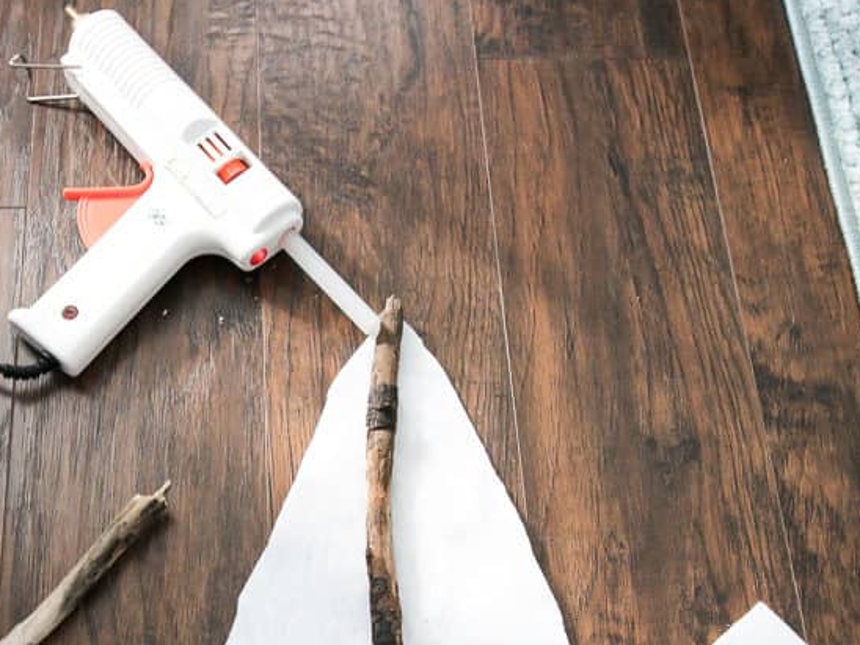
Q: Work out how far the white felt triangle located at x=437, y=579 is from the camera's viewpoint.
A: 25.2 inches
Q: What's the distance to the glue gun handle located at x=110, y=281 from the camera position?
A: 25.6 inches
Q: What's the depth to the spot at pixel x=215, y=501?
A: 25.4 inches
